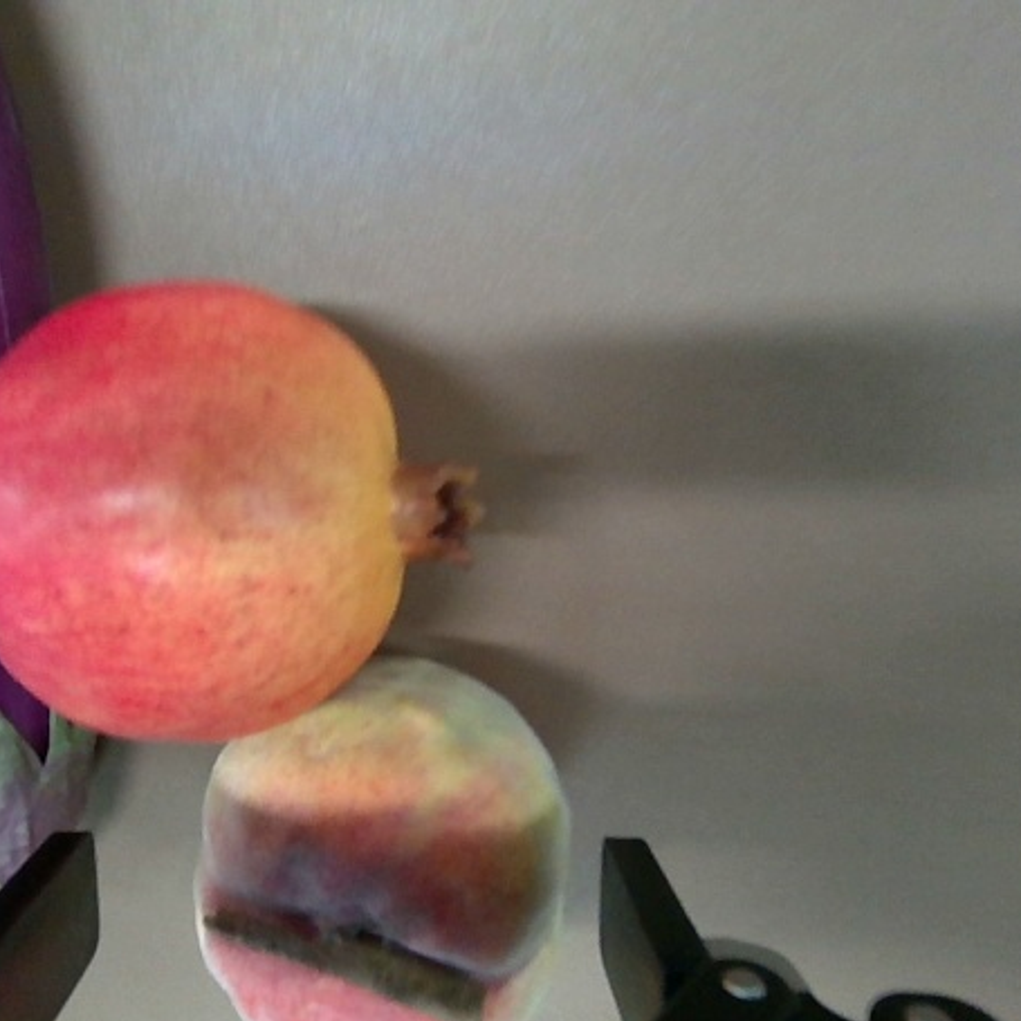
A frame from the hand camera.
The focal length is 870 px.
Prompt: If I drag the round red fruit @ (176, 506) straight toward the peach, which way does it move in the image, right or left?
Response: Right.

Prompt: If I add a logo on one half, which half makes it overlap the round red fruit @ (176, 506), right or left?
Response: Left.

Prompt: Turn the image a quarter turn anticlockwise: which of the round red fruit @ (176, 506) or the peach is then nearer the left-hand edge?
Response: The round red fruit.

